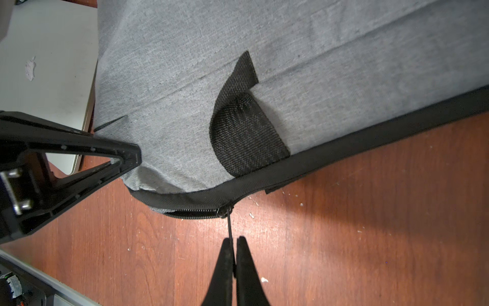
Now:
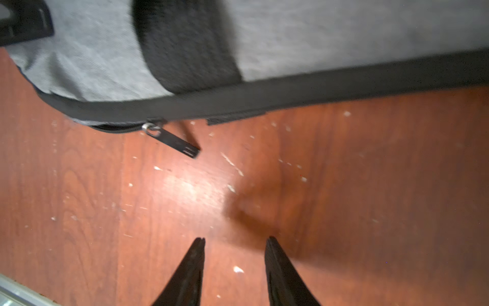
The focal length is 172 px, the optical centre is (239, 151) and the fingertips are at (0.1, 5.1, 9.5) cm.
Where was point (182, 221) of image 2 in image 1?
[219, 244]
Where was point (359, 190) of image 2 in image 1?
[341, 208]
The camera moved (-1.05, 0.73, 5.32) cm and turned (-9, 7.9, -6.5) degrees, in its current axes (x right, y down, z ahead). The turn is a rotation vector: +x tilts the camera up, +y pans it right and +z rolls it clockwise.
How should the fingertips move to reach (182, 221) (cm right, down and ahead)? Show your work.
Match in image 1: (219, 244)
Lens distortion: small, but non-square pixels can throw off triangulation
Depth ~ 12.4 cm
Right of the camera ~ -4.1 cm
Down from the camera ~ 4.8 cm
Offset = (right, down, depth) - fingertips = (-4.1, 4.8, 12.4) - (0.1, 5.1, 9.5) = (-4.2, -0.3, 2.9) cm
Between the fingers? no
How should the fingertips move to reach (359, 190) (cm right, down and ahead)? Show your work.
Match in image 1: (341, 208)
Lens distortion: small
Without the rotation = (341, 208) rotated by (9, -7.9, 6.5) degrees = (303, 185)
Disparity in x = 303 - 359 = -56 px
Pixels from centre = 303 - 239 = 64 px
Depth = (focal length * move right - pixels from centre * move ahead) / disparity = (172 * (-1.05) - 64 * 5.32) / (-56) = (-180.6 - 340.48) / (-56) = -521.08 / (-56) = 9.3 cm
Right of the camera ~ 6.6 cm
Down from the camera ~ 2.0 cm
Offset = (right, down, depth) - fingertips = (6.6, 2.0, 9.3) - (0.1, 5.1, 9.5) = (6.5, -3.1, -0.2) cm
Between the fingers? no
